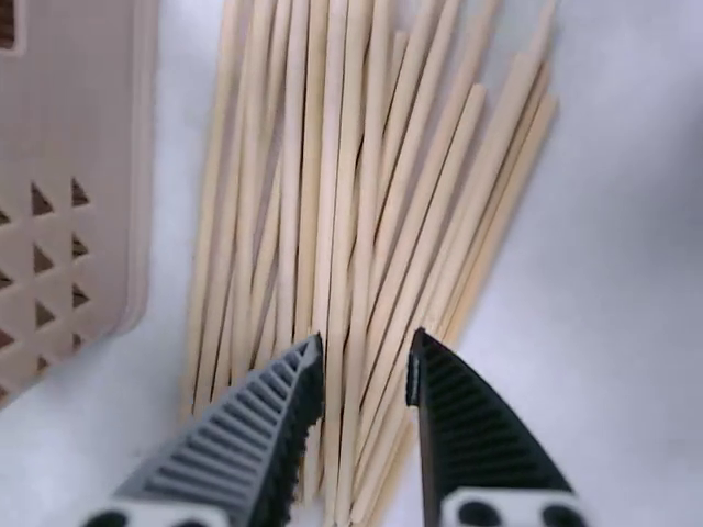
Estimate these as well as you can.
- Measure the basket wall at pixel (66, 165) to the chopsticks at pixel (363, 177), straight line.
[1] 5.2 centimetres [2] 8.4 centimetres
- 2
- Can you estimate how far the spot at pixel (607, 286) is from the spot at pixel (320, 20)?
[1] 21.5 centimetres [2] 7.0 centimetres [3] 12.3 centimetres
- 3
- Along the viewing direction, how far away is the basket wall at pixel (66, 165)?
[1] 13.3 centimetres [2] 6.3 centimetres [3] 28.0 centimetres [4] 58.9 centimetres
- 1
- What's the range from the camera to the chopsticks at pixel (363, 177)?
[1] 7.9 centimetres [2] 15.9 centimetres
- 2
